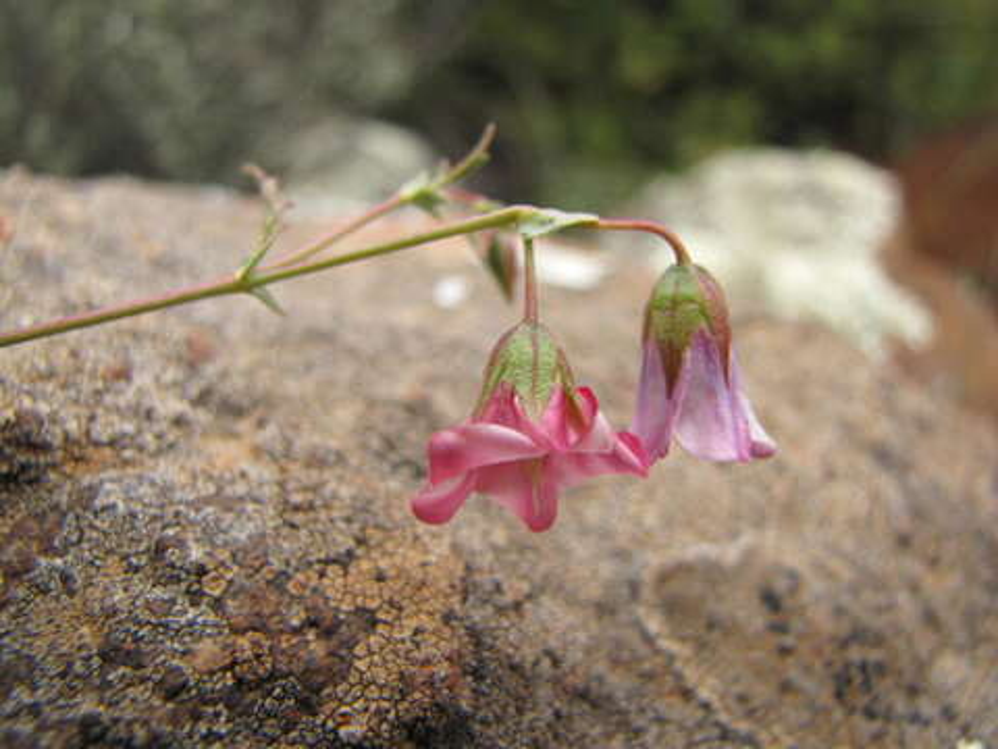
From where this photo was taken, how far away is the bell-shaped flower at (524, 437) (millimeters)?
70 mm

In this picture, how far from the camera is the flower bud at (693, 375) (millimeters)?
77 mm

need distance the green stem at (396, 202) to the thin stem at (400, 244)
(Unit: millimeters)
13 mm

